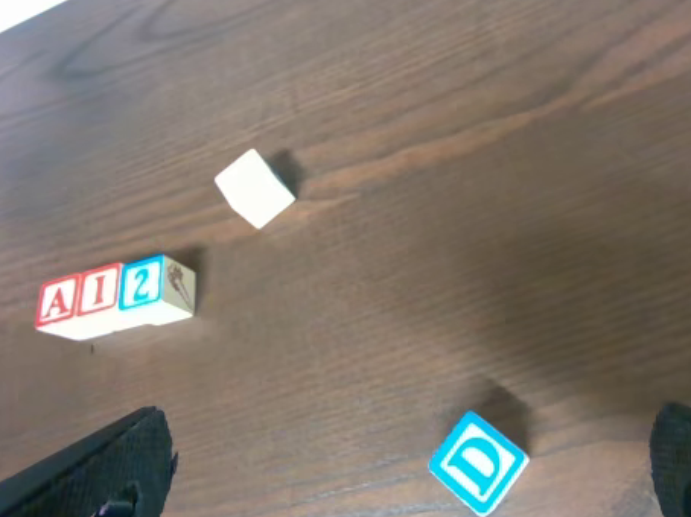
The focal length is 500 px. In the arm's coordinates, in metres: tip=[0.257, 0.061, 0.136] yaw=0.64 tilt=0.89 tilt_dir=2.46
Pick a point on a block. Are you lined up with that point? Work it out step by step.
Block: at (477, 464)
Spot straight below the gripper: (488, 465)
Gap right in the image ~ -0.004 m
Gap up in the image ~ 0.001 m
Image right, in the arm's axes = (cos(yaw), sin(yaw)) = (cos(0.64), sin(0.64)) = (0.802, 0.597)
Image up, in the arm's axes = (-sin(yaw), cos(yaw)) = (-0.597, 0.802)
Move = gap right * image right + gap up * image up = -0.004 * (0.802, 0.597) + 0.001 * (-0.597, 0.802) = (-0.004, -0.002) m
New position = tip + move = (0.257, 0.061) + (-0.004, -0.002) = (0.253, 0.059) m
Distance to move = sqrt((-0.004)**2 + (-0.002)**2) = 0.004 m
Lined up (within 0.02 m)? 0.004 < 0.02, so yes
